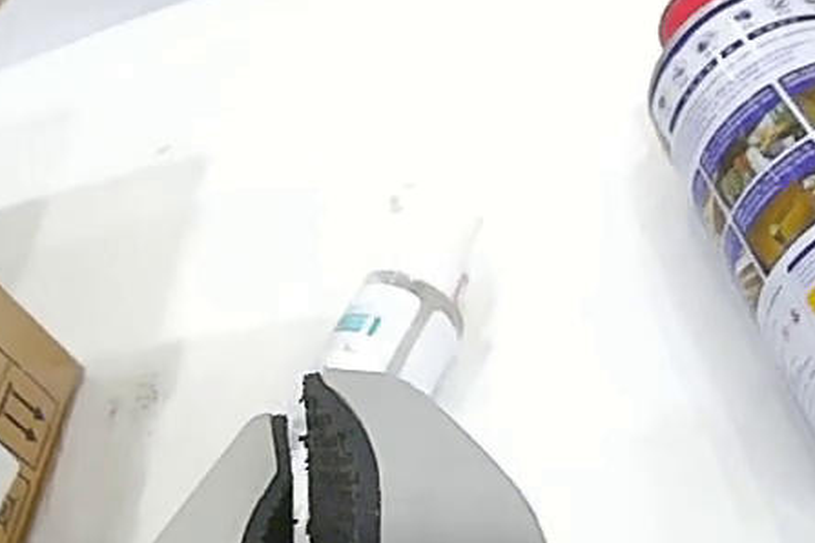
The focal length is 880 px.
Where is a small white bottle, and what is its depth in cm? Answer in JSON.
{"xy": [403, 317], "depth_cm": 29.4}
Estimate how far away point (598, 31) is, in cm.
38.2
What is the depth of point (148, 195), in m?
0.445
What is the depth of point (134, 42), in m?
0.545
